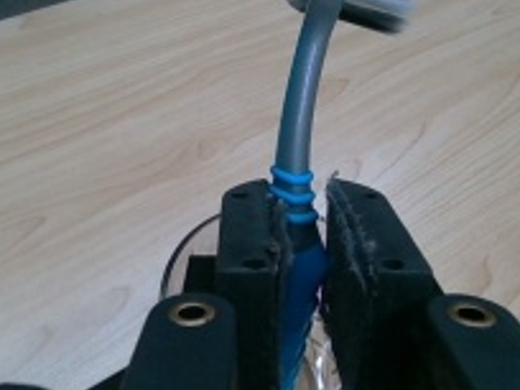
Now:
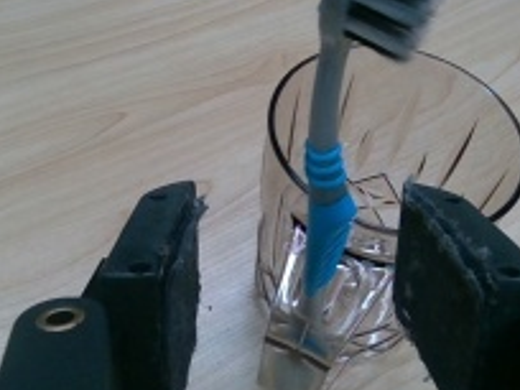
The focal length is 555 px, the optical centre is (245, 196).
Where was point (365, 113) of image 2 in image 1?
hidden
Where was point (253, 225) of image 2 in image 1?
hidden
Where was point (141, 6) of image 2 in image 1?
[60, 94]
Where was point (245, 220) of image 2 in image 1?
hidden
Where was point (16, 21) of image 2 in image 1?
out of view
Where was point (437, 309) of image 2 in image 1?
on the gripper
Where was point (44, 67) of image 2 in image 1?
out of view
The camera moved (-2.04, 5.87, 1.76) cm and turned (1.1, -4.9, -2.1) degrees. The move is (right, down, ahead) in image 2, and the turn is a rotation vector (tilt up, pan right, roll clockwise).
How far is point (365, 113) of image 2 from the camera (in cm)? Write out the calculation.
Match in image 1: hidden, so can't triangulate
Depth by eye: about 21.0 cm
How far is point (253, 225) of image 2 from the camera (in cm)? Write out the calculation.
Match in image 1: hidden, so can't triangulate
Depth by eye: about 26.2 cm
